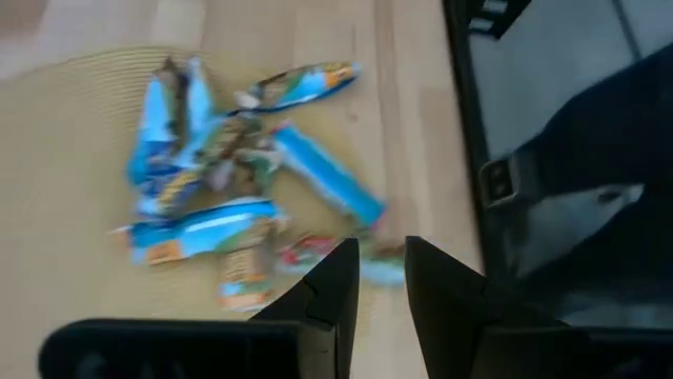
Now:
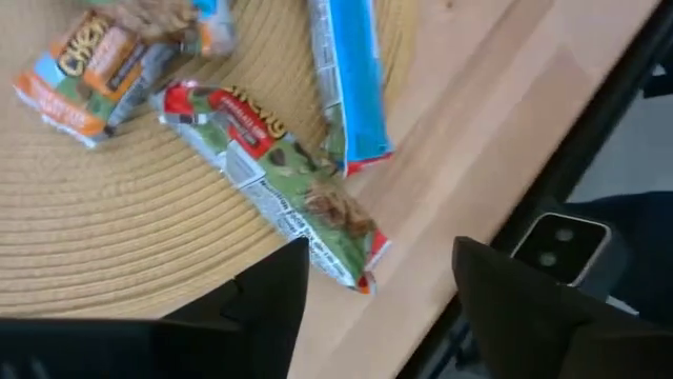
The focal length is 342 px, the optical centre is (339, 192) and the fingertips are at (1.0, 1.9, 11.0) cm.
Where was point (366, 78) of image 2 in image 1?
[348, 182]
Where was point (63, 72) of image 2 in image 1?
[239, 283]
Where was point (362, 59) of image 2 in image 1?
[340, 176]
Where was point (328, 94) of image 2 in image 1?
[337, 205]
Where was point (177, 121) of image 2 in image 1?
[293, 266]
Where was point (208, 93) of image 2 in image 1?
[299, 244]
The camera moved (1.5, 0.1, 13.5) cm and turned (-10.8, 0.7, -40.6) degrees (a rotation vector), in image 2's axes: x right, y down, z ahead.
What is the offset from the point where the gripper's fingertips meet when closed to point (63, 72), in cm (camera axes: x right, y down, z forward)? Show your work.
In image 1: (239, 283)
Lens distortion: small
Corrected for the turn = (239, 283) rotated by (10.8, -0.7, 40.6) degrees = (223, 135)
Disparity in x = 223 − 63 = 160 px
Pixels from centre = 223 − 339 = -116 px
Depth = (focal length × move right − pixels from centre × move ahead) ÷ disparity = (342 × 1.5 − (-116) × 13.5) ÷ 160 = (513 − (-1566)) ÷ 160 = 2079 ÷ 160 = 13.0 cm
Right of the camera ≈ -10.7 cm
Down from the camera ≈ -4.7 cm
Offset = (right, down, depth) − fingertips = (-10.7, -4.7, 13.0) − (1.0, 1.9, 11.0) = (-11.7, -6.6, 2.0) cm
Would the fingertips close on that exact spot? no
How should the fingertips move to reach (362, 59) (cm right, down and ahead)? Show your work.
In image 1: (340, 176)
Lens distortion: small
Corrected for the turn = (340, 176) rotated by (10.8, -0.7, 40.6) degrees = (369, 119)
Disparity in y = 119 − 59 = 60 px
Pixels from centre = 119 − 192 = -73 px
Depth = (focal length × move down − pixels from centre × move ahead) ÷ disparity = (342 × 0.1 − (-73) × 13.5) ÷ 60 = (34.2 − (-985.5)) ÷ 60 = 1019.7 ÷ 60 = 17.0 cm
Right of the camera = (x − centre x) × depth ÷ focal length = (362 − 339) × 17.0 ÷ 342 = 1.1 cm
Down from the camera = (y − centre y) × depth ÷ focal length = (59 − 192) × 17.0 ÷ 342 = -6.6 cm
Offset = (right, down, depth) − fingertips = (1.1, -6.6, 17.0) − (1.0, 1.9, 11.0) = (0.1, -8.5, 6.0) cm
Would the fingertips close on that exact spot? no
